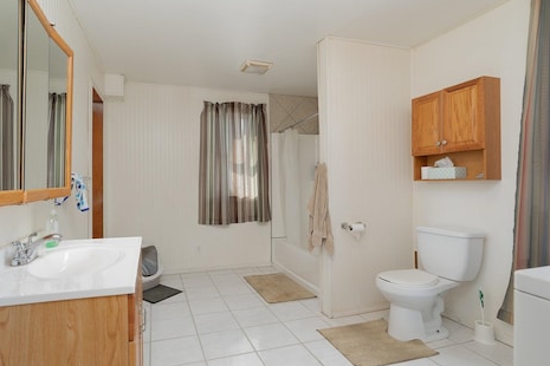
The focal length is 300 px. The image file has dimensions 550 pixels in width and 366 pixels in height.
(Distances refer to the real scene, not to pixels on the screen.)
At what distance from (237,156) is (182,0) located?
209 centimetres

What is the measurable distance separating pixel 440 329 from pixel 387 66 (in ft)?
7.25

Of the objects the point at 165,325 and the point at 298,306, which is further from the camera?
the point at 298,306

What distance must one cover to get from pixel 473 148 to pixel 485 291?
3.44 feet

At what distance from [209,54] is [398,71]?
175 cm

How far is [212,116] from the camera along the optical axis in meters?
3.77

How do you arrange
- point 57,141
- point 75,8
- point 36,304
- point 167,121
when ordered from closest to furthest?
point 36,304 → point 57,141 → point 75,8 → point 167,121

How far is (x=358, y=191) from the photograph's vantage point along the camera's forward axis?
2.76 meters

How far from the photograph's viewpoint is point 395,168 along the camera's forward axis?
2.91 metres

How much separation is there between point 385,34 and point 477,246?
5.91 ft

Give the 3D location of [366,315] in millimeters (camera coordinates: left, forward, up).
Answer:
(-756, 2705, -1145)

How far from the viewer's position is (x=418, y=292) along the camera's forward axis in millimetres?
2213

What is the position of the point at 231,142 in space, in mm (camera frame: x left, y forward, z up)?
(589, 3849, 523)

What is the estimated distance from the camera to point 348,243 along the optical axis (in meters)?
2.70

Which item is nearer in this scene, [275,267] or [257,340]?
[257,340]

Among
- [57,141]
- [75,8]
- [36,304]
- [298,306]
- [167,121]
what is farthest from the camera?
[167,121]

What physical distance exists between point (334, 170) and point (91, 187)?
2.37m

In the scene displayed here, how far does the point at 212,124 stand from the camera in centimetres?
376

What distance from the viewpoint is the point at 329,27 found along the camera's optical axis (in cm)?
250

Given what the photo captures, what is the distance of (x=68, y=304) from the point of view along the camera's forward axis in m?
0.87

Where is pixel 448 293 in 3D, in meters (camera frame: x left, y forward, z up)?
(-1.38, 2.64, -0.90)

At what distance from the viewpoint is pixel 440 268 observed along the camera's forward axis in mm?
2396

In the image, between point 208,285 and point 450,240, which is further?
point 208,285
